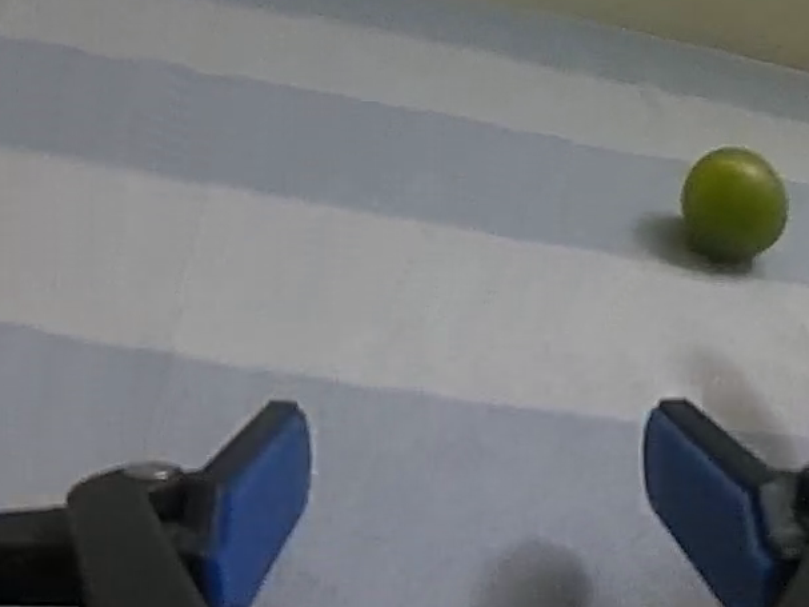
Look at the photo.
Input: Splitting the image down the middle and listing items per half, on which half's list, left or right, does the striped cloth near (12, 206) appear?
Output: left
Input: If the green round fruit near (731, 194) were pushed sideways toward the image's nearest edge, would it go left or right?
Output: right
